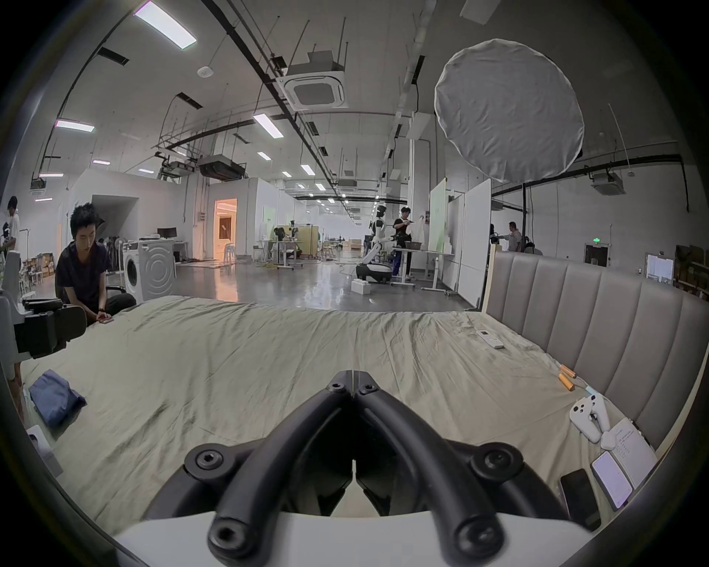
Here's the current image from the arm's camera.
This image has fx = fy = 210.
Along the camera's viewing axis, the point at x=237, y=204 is 630 centimetres out.
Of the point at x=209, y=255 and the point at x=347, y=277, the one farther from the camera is the point at x=209, y=255.
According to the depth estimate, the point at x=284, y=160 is 664 centimetres from the camera.
